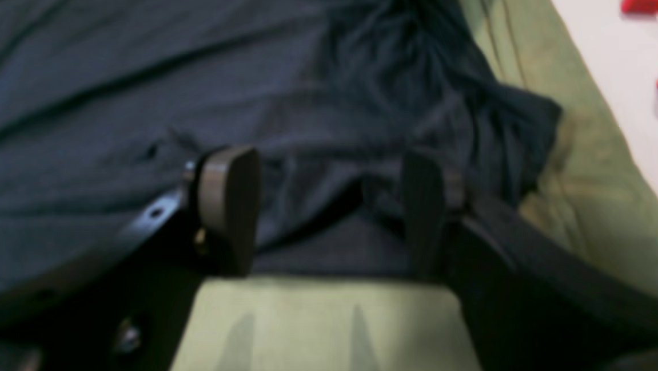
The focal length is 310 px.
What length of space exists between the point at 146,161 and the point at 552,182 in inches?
10.26

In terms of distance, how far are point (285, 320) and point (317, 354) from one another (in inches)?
0.92

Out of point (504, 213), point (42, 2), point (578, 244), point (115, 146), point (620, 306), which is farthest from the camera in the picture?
point (42, 2)

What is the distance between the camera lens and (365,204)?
7.32 inches

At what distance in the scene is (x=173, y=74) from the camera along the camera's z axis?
25.1 cm

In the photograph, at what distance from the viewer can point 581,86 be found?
20.4cm

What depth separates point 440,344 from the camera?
6.10 inches

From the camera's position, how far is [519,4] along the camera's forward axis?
0.237m

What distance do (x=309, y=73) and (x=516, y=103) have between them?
0.463ft

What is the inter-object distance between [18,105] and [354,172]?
292mm

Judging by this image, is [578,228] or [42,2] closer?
[578,228]

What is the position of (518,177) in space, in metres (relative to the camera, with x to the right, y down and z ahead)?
(0.108, -0.005, 0.180)

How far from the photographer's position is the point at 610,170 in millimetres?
179

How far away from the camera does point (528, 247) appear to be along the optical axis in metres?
0.062

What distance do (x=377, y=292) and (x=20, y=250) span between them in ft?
0.744

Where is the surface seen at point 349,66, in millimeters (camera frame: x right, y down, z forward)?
(15, -88, 232)

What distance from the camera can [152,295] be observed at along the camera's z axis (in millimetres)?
68

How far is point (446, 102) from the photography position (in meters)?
0.209

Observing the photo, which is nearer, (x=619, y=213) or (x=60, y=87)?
(x=619, y=213)

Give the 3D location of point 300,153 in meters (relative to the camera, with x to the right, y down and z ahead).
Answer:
(-0.018, -0.020, 0.200)

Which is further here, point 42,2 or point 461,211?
point 42,2

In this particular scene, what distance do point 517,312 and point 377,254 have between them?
4.53 inches

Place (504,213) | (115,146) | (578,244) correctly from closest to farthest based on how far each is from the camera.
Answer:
(504,213) < (578,244) < (115,146)
